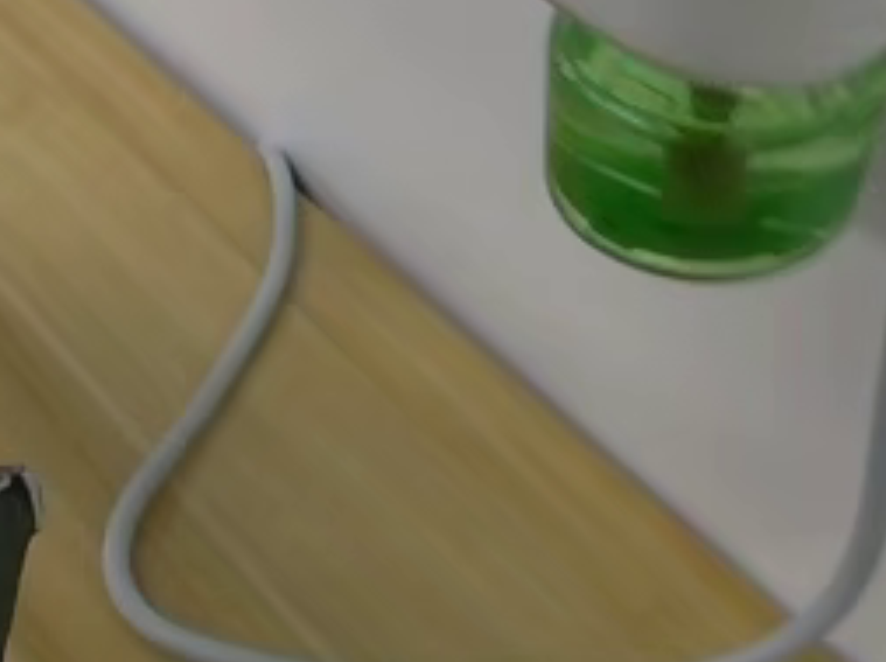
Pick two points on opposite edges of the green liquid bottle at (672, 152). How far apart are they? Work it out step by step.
Actual size ≈ 4.1 cm
Edge pixels: (553, 138), (862, 175)
Size in the image = √((862 - 553)² + (175 - 138)²) = 311 px
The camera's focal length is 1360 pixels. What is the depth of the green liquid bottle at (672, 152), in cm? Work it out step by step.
Depth = focal length · actual size / size in the image = 1360 · 4.1 / 311 = 17.9 cm
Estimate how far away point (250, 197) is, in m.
0.47
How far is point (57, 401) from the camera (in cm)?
40.6
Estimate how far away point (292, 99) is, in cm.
45.3
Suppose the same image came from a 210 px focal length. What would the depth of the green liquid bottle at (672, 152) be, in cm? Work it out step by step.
Depth = focal length · actual size / size in the image = 210 · 4.1 / 311 = 2.8 cm
